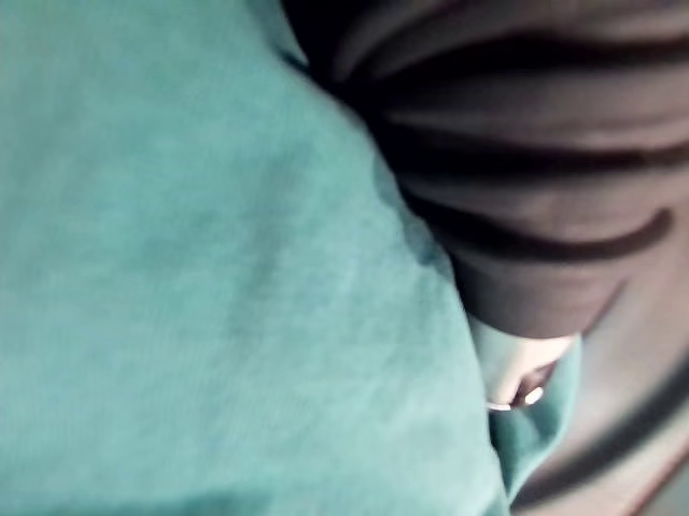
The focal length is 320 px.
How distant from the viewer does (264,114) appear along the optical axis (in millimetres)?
55

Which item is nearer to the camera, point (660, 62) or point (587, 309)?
point (660, 62)

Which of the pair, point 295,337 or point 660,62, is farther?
point 295,337

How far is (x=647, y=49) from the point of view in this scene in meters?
0.037

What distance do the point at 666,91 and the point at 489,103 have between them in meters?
0.021

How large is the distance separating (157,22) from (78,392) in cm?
5.9

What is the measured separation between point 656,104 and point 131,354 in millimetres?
83

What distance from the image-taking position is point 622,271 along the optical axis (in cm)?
5.6

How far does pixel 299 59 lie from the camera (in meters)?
0.056

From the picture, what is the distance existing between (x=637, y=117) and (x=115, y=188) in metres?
0.075

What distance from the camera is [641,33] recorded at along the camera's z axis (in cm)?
3.6

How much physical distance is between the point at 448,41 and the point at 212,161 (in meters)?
0.041

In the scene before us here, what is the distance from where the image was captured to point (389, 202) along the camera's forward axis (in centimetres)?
6.3

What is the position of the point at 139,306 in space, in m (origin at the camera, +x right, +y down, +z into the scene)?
(-0.035, 0.006, 0.053)

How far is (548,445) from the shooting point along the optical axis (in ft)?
0.318

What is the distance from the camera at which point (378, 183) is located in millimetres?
62

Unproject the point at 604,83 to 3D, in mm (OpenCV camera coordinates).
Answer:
(31, -23, 39)

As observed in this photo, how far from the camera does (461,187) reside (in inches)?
2.09

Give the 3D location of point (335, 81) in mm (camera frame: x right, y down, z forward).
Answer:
(-3, -32, 56)

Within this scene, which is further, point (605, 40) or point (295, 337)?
point (295, 337)
